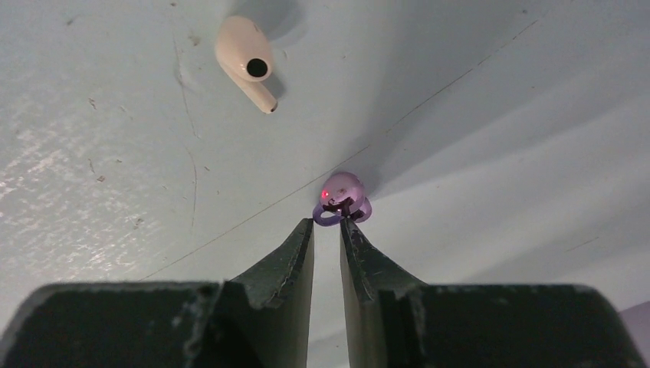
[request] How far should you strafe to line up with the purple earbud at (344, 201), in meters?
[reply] 0.008 to the right
